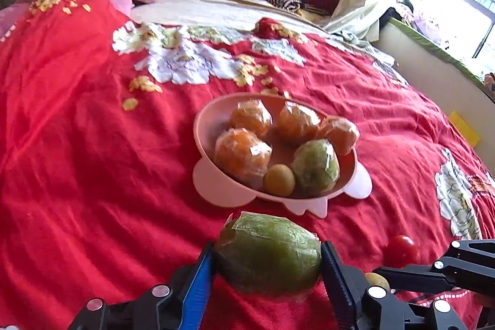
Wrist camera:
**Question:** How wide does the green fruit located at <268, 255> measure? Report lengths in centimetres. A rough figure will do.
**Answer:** 5 cm

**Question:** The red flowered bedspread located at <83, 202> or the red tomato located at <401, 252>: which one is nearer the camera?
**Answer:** the red flowered bedspread

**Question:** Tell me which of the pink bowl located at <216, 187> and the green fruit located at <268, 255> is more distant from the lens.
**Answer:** the pink bowl

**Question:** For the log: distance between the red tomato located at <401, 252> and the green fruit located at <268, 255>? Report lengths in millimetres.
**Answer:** 132 mm

